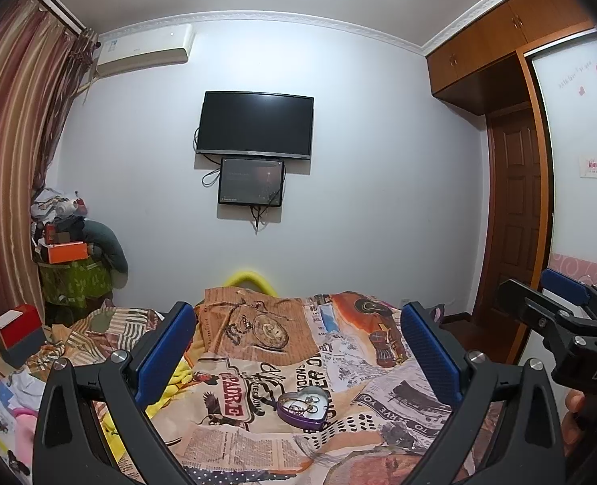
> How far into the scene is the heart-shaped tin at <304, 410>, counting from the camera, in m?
I'd estimate 0.383 m.
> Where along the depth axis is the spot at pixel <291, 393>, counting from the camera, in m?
Roughly 0.426 m.
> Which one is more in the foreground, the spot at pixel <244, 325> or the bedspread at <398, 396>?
That's the bedspread at <398, 396>.
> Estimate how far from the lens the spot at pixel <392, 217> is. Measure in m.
Roughly 1.702 m.
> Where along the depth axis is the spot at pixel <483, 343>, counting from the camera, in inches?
The camera is 59.9 in from the spot at pixel <483, 343>.
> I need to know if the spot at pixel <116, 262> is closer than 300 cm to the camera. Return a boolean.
true
